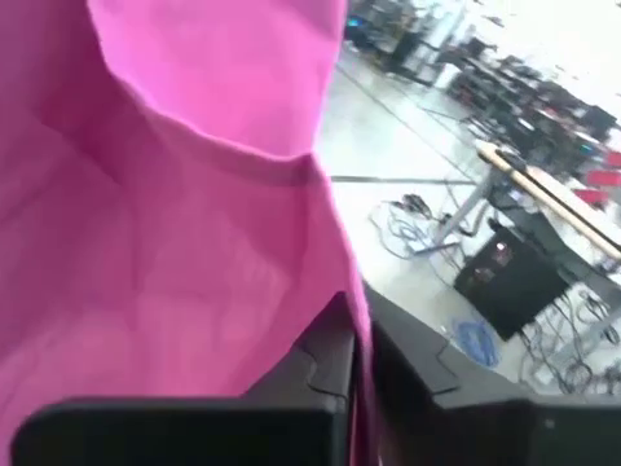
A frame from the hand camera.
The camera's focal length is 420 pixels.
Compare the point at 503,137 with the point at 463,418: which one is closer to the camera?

The point at 463,418

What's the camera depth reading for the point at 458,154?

5.07 meters

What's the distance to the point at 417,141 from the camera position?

4.77 meters

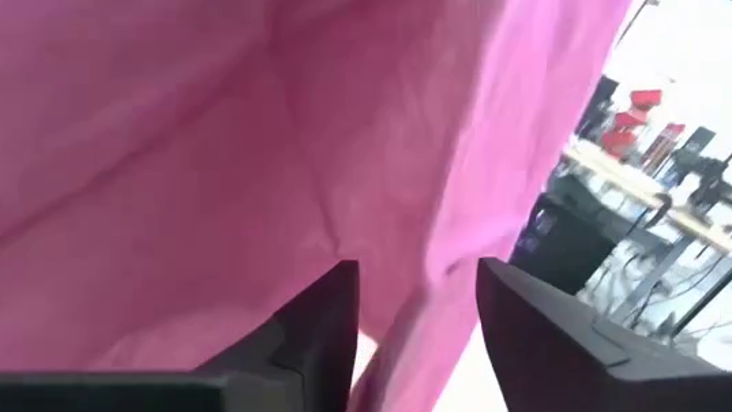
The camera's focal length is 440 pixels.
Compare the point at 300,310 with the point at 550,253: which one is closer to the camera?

The point at 300,310

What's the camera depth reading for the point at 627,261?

2.45 meters

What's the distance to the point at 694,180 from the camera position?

2.39 meters

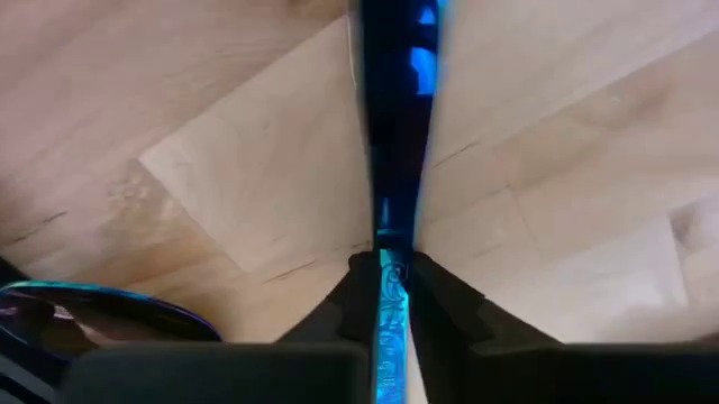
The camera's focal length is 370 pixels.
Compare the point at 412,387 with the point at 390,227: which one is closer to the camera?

The point at 390,227

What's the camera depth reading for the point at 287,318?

0.11 meters

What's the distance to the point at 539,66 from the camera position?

0.07 meters

